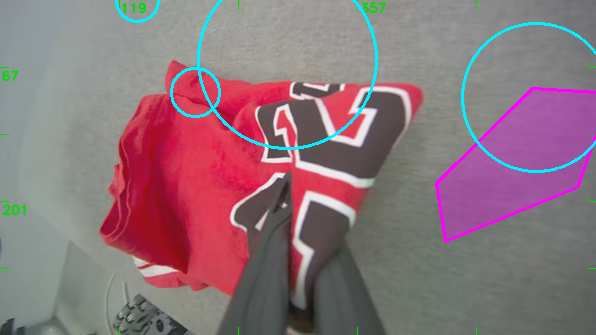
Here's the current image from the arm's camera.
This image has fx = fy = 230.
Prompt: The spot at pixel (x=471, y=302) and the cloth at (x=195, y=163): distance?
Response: 19.0 cm

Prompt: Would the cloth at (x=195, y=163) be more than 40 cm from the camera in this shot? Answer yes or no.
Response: no

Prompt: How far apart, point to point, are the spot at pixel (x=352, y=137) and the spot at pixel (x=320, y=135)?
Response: 1.2 cm

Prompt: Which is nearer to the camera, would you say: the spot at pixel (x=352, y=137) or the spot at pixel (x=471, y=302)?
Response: the spot at pixel (x=352, y=137)

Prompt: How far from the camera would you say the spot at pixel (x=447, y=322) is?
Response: 12.0 cm

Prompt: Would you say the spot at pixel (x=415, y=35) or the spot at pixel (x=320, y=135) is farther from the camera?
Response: the spot at pixel (x=415, y=35)

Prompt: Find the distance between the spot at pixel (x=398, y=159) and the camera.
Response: 13.7 cm

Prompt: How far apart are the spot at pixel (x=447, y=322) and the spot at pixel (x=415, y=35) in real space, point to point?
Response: 17.3 cm

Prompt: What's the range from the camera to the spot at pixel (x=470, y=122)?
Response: 12.5 cm

